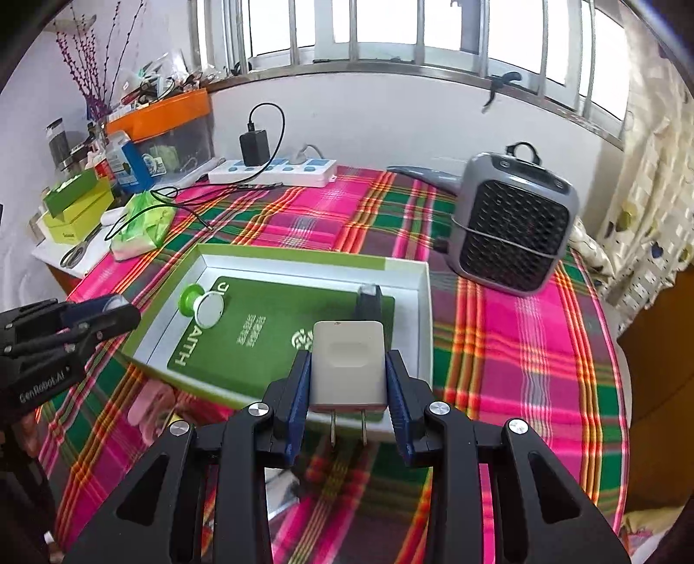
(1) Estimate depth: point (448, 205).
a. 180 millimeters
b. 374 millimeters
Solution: b.
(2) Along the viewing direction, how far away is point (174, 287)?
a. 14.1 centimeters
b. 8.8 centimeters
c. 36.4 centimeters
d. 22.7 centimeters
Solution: d.
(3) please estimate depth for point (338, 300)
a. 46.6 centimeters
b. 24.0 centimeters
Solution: b.
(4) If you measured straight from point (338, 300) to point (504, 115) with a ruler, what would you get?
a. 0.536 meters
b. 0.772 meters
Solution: a.
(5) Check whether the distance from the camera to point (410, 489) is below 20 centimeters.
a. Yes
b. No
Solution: a.
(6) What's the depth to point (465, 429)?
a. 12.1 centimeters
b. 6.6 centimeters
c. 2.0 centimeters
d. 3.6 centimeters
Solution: b.
